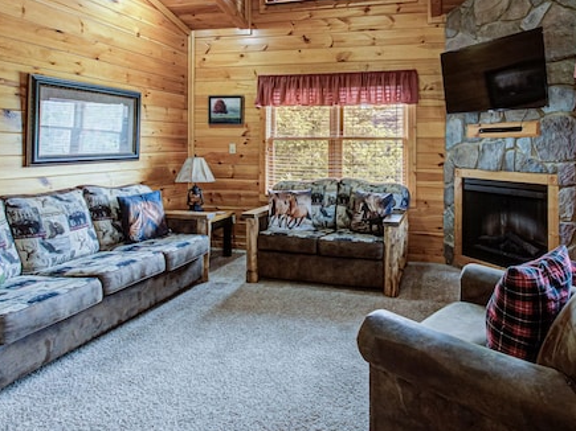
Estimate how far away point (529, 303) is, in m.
1.40
